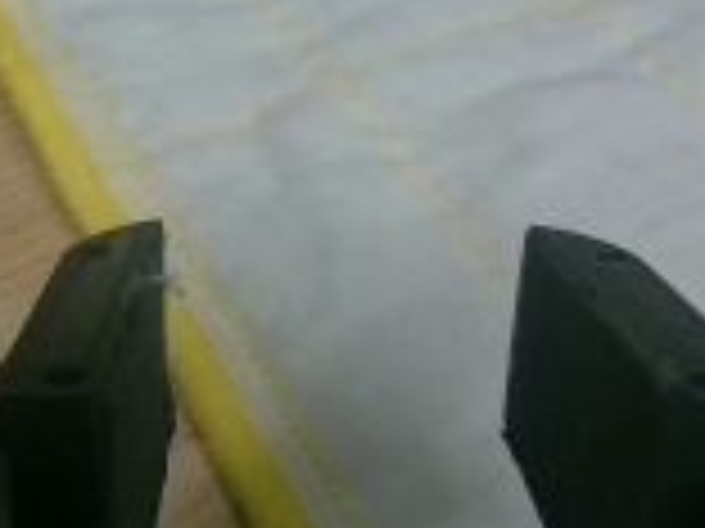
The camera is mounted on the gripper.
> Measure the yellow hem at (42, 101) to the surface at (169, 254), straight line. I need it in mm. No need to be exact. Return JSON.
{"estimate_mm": 36}
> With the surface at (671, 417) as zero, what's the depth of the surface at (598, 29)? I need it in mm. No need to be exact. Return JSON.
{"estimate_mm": 101}
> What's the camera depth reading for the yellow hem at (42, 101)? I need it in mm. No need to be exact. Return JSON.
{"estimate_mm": 154}
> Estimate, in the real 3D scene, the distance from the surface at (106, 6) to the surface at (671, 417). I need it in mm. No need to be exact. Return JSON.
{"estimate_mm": 127}
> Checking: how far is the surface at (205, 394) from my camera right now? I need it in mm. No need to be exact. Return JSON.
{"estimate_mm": 129}
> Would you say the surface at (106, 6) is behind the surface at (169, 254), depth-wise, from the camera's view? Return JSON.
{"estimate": true}
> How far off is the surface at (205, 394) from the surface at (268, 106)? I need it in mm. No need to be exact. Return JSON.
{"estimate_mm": 52}
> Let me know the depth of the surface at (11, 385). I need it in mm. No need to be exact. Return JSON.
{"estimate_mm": 71}
